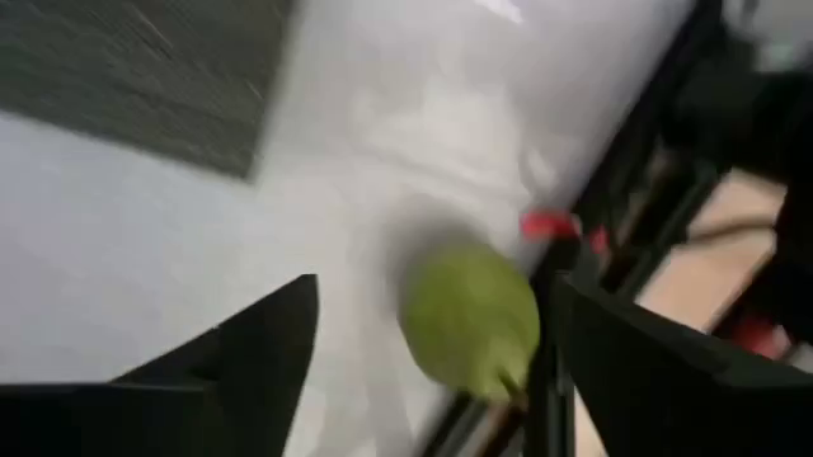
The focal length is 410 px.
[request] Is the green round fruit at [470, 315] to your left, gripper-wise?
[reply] no
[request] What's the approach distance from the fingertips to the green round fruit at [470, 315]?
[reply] ~2.9 inches
